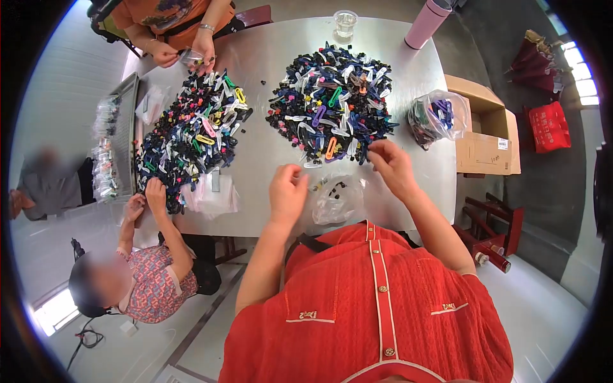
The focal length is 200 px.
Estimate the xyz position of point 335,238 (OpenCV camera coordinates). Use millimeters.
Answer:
(52, 93, 404)

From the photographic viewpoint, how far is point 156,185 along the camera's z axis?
0.51 m

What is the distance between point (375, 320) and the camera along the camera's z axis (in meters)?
0.18

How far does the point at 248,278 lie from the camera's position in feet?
1.17

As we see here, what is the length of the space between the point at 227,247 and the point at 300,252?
3.205 feet

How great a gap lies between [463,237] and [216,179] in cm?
132.0

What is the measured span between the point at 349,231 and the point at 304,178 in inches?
5.69

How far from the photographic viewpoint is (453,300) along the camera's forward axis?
0.578ft

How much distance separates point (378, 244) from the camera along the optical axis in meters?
0.31

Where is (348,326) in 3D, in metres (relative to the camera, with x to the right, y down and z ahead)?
(0.041, 0.145, 0.176)

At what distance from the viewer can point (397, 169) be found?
336 mm

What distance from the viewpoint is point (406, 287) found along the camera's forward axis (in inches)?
8.04

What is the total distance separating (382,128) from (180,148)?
0.61 meters

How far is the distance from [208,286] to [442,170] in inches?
42.49

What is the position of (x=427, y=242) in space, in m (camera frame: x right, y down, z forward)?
(0.235, 0.098, 0.339)

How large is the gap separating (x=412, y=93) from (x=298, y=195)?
43.9cm

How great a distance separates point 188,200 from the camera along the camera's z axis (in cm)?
54.8

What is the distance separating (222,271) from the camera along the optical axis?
1268 millimetres
